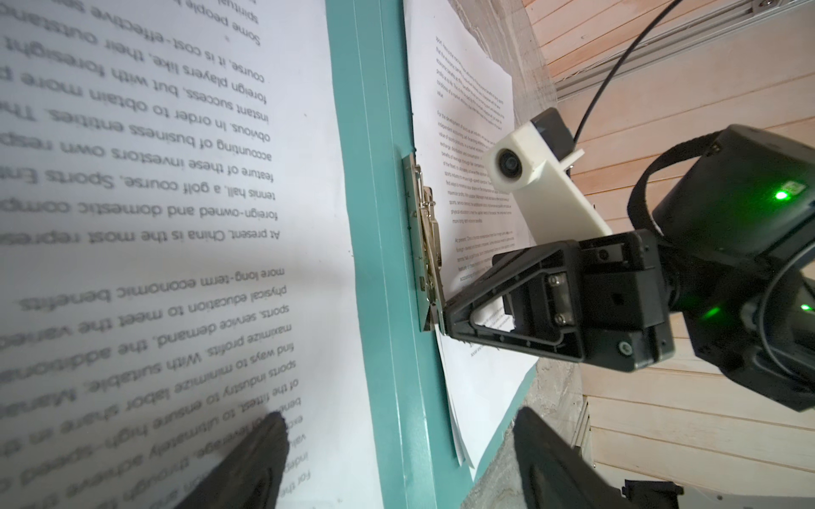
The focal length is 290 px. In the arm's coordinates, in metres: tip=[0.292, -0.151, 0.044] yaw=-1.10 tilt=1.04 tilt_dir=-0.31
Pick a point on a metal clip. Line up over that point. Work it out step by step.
Metal clip: pixel (425, 242)
Spot straight below the gripper: (334, 410)
Offset right in the picture ≈ 0.056 m
Offset up in the picture ≈ 0.074 m
Picture right, in the arm's axes = (cos(yaw), sin(yaw)) = (cos(-1.10), sin(-1.10)) = (0.454, -0.891)
Picture up, in the arm's axes = (-sin(yaw), cos(yaw)) = (0.891, 0.454)
Move = offset right × picture right + offset up × picture up = 0.056 × (0.454, -0.891) + 0.074 × (0.891, 0.454) = (0.091, -0.016) m
Goal = tip + move = (0.292, -0.151) + (0.091, -0.016) = (0.383, -0.167) m
Length of the move = √(0.091² + (-0.016)²) = 0.092 m
Lined up before moving (within 0.02 m)? 0.092 ≥ 0.02, so no
